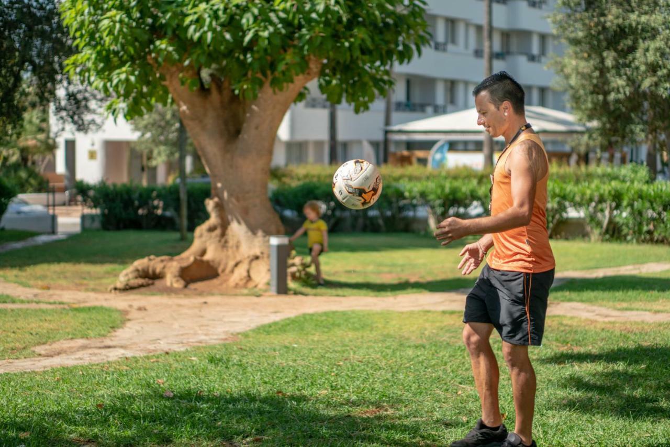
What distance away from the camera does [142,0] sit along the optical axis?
10.9m

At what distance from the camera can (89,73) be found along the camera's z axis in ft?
37.7

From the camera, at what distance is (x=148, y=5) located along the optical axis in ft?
35.7

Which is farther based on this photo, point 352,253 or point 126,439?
point 352,253

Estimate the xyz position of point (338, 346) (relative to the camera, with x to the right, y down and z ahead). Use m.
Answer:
(0.03, 1.16, 7.84)

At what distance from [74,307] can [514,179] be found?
7240 mm

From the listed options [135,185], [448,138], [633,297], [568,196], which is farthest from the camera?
[448,138]

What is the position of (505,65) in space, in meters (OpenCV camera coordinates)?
(9.85, -9.11, 48.03)

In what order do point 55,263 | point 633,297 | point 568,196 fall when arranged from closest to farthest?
point 633,297
point 55,263
point 568,196

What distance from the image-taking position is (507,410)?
554 centimetres

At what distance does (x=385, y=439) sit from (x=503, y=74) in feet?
7.26

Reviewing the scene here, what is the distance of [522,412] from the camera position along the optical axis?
454 centimetres

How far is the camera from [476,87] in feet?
15.3

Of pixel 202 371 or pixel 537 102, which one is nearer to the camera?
pixel 202 371

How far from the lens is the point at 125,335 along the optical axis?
8.54 metres

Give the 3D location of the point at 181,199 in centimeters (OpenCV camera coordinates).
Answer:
(-351, -55, 1912)

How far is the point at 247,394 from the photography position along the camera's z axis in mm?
5836

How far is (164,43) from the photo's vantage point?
10.9m

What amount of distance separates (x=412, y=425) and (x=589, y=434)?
3.48 ft

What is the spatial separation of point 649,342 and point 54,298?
7.65 metres

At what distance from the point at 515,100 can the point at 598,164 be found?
76.8 ft

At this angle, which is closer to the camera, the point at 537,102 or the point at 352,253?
the point at 352,253

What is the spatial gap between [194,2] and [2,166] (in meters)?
23.5
